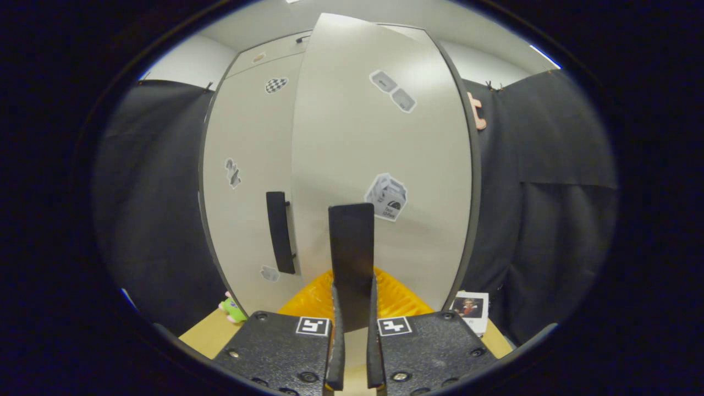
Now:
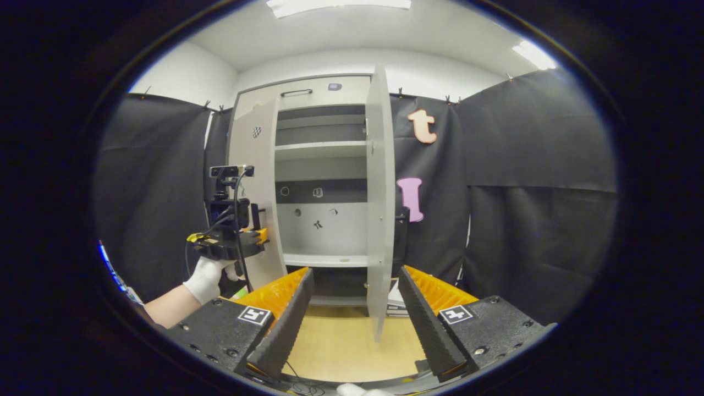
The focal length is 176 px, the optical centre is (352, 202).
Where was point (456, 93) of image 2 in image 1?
[494, 79]
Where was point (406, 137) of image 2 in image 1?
hidden
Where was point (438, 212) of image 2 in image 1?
[491, 212]
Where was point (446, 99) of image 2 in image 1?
[488, 84]
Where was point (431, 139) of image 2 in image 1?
[482, 125]
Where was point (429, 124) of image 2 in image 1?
[477, 108]
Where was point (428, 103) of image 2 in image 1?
[470, 86]
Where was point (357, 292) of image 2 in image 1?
hidden
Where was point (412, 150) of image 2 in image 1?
hidden
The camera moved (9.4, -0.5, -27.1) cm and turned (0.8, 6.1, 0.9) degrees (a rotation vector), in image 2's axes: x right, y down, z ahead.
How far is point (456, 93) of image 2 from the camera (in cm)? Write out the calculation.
Same point in image 1: (494, 79)
Lens distortion: too large to triangulate
Estimated depth ≈ 102.4 cm
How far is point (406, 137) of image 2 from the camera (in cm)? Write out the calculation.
Same point in image 1: hidden, so can't triangulate
Estimated depth ≈ 105.0 cm
